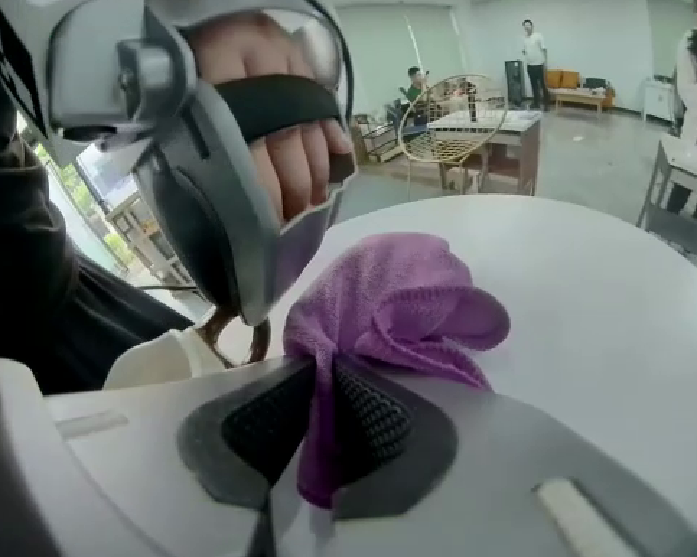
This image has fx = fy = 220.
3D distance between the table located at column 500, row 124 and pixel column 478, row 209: 111 cm
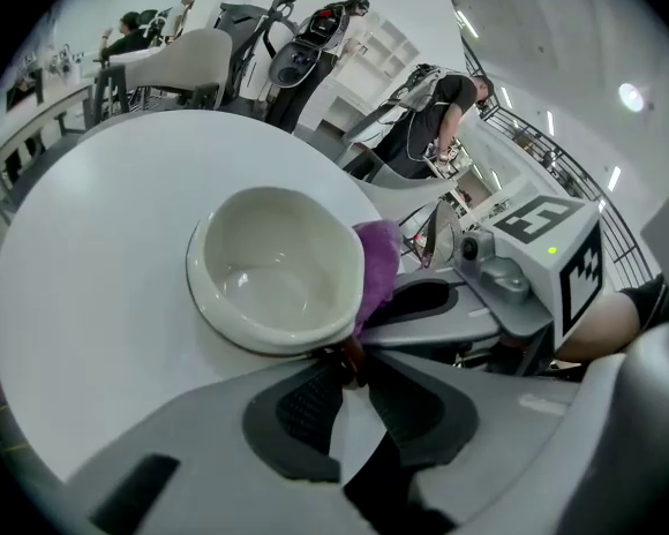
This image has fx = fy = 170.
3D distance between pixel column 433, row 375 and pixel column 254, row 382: 8 cm
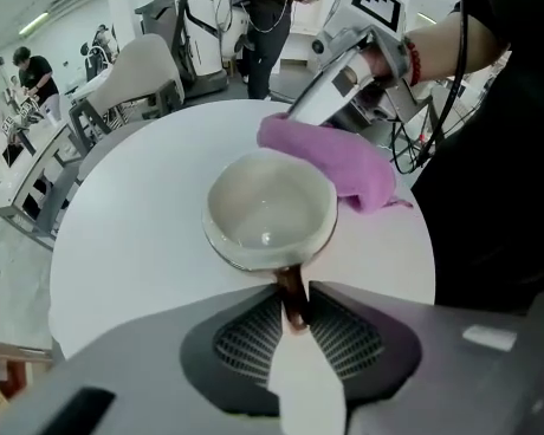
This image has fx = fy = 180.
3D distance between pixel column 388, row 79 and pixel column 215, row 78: 172 cm
